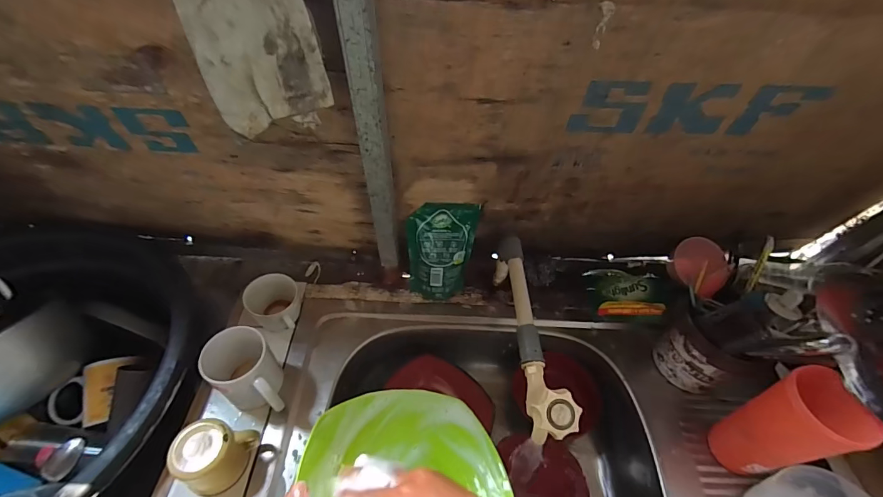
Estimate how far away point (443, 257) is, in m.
0.630
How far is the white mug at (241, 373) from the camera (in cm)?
53.3
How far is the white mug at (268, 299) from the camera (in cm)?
62.0
